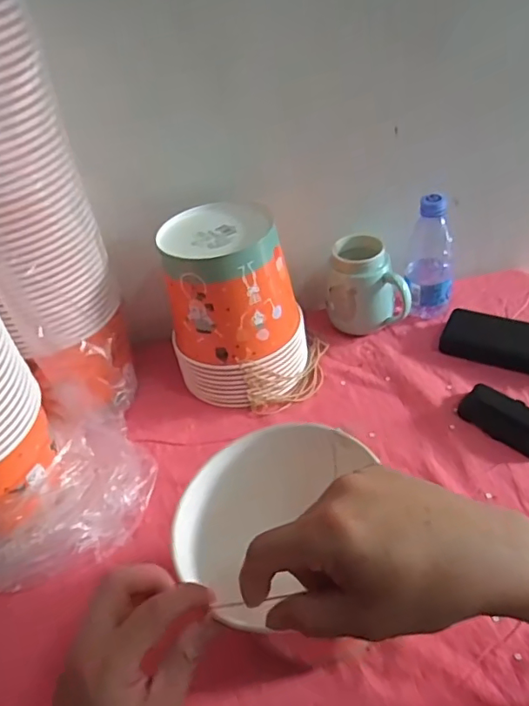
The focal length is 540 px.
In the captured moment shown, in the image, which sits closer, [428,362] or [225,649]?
[225,649]

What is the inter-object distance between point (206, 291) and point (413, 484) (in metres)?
0.357

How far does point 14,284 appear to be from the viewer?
0.499 m

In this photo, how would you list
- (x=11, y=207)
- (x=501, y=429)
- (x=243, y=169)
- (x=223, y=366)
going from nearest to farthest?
(x=11, y=207)
(x=501, y=429)
(x=223, y=366)
(x=243, y=169)

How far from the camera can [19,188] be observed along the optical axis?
47.5 cm

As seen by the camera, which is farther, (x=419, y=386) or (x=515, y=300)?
(x=515, y=300)

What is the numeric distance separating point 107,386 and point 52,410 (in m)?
0.063

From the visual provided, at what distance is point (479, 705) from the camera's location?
396 mm

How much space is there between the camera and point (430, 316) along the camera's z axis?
0.754m

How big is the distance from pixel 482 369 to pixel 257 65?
44.6cm

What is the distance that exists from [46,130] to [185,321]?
0.226 m

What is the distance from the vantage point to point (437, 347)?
27.36 inches

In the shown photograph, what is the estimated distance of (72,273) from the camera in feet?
1.809

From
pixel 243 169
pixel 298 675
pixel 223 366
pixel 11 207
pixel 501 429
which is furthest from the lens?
pixel 243 169

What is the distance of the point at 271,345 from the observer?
2.080 ft

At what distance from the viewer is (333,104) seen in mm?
683

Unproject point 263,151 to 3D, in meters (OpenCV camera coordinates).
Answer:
(-0.001, -0.252, 0.702)

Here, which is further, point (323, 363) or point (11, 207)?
point (323, 363)

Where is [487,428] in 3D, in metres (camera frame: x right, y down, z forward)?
(0.246, 0.084, 0.585)

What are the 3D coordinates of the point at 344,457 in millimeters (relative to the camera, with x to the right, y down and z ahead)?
(64, 85, 433)

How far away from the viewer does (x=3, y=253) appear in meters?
0.483

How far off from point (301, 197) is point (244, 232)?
158 mm

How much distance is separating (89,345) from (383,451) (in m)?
0.338
